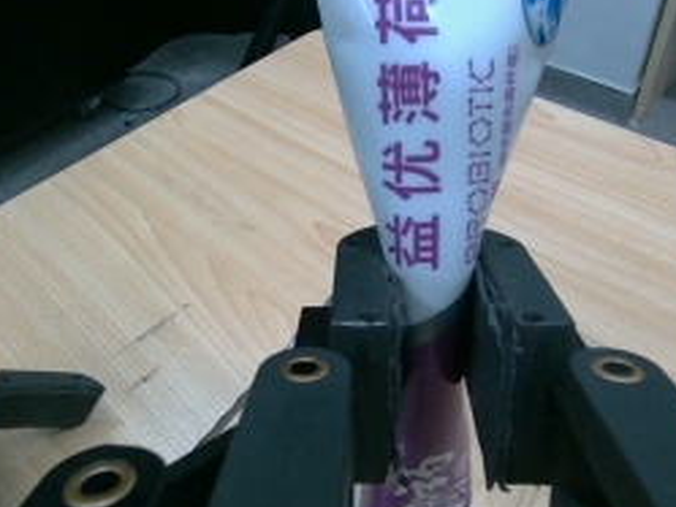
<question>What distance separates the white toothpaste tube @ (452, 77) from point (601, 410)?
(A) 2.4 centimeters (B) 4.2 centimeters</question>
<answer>(B) 4.2 centimeters</answer>
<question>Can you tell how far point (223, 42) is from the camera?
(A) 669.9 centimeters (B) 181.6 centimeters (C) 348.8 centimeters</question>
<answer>(B) 181.6 centimeters</answer>
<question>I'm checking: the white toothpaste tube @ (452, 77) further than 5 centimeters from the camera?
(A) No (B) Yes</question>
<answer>(B) Yes</answer>
